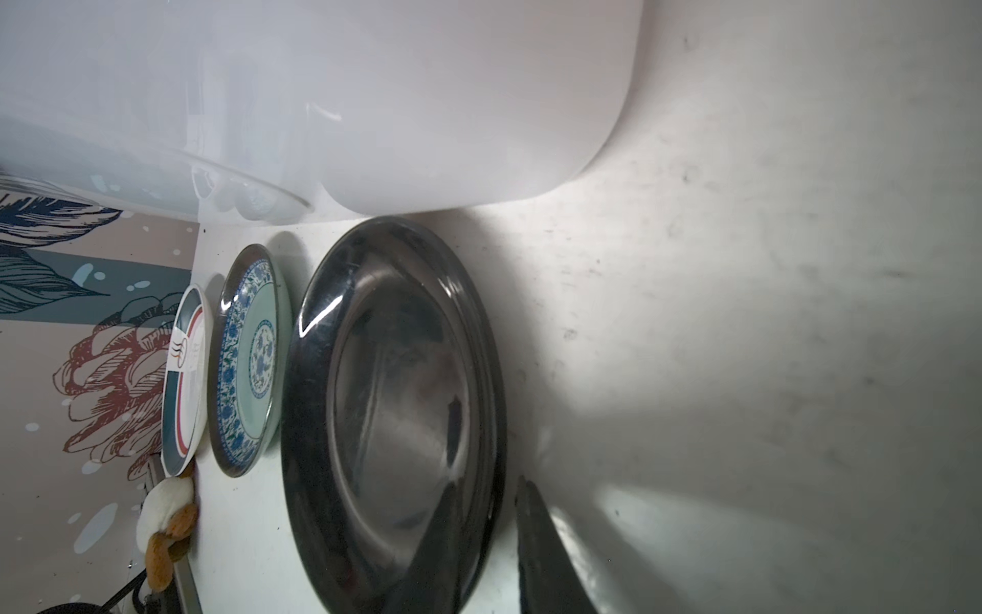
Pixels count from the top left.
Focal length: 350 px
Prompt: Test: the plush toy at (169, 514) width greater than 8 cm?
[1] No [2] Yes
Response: [1] No

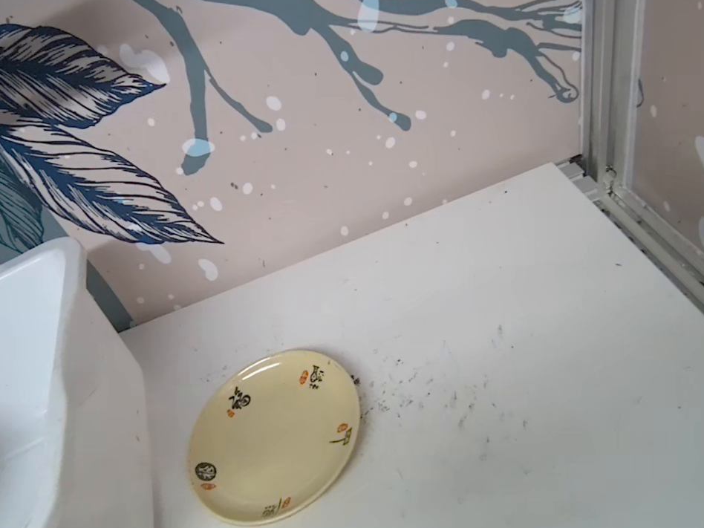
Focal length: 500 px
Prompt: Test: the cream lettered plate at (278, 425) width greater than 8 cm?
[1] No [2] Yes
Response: [2] Yes

